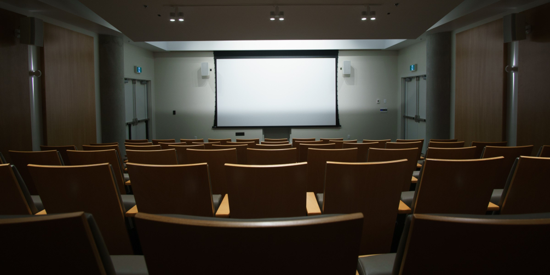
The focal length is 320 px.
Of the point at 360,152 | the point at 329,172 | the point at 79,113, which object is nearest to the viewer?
the point at 329,172

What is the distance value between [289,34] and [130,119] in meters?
5.40

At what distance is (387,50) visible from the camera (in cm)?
1059

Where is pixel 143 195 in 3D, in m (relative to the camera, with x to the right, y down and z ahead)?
(-0.77, 0.34, 1.87)

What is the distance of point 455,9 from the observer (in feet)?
21.6

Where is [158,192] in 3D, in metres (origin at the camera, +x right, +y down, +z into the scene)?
(-0.68, 0.32, 1.84)

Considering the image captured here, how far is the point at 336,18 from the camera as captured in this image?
620cm

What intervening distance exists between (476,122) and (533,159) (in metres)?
6.21

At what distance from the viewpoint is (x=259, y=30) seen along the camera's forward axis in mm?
7070

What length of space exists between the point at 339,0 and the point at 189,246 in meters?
5.36

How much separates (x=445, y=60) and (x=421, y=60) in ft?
4.54

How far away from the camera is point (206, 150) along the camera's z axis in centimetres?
284

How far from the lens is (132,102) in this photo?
31.3ft

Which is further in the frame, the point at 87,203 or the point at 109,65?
the point at 109,65

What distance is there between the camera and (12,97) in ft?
18.3

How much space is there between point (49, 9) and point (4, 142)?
2.50 metres

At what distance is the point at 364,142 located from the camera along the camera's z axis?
17.6ft

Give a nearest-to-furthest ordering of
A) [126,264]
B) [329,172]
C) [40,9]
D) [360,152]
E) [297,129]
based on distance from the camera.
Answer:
[126,264]
[329,172]
[360,152]
[40,9]
[297,129]

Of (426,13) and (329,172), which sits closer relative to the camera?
(329,172)

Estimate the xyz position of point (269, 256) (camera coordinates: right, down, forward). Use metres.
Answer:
(-0.01, 0.28, 0.74)

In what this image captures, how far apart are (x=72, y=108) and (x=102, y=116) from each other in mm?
840

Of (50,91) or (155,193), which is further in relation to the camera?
(50,91)

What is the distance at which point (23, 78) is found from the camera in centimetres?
585
